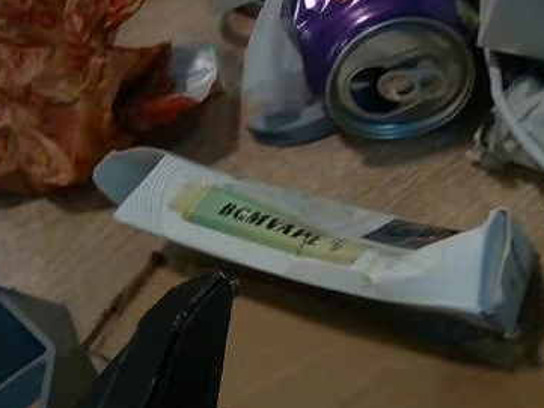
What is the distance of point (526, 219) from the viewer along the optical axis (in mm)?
179

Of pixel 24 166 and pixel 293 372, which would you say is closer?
pixel 293 372

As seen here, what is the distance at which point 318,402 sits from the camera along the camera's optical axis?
16.3 centimetres

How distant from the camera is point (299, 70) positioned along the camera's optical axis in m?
0.232

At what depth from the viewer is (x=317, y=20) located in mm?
213

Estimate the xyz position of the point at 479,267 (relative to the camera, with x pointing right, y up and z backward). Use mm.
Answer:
(48, -15, -140)

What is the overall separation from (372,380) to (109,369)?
94 millimetres

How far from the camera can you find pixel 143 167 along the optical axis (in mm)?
235

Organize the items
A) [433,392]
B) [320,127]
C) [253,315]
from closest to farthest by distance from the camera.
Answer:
[433,392] < [253,315] < [320,127]

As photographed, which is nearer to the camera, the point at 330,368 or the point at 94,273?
the point at 330,368

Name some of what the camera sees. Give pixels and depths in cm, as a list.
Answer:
- purple can [382, 53]: 20.2 cm
- squeezed white tube [314, 237]: 17.3 cm

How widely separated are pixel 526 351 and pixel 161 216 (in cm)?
11.8

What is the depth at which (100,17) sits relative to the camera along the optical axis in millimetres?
265

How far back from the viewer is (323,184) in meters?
0.231

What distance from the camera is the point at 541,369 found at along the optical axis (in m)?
0.146

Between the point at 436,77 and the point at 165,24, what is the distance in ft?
0.705

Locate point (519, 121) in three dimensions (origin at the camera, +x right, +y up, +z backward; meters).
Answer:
(0.075, 0.025, -0.181)

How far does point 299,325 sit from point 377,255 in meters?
0.038
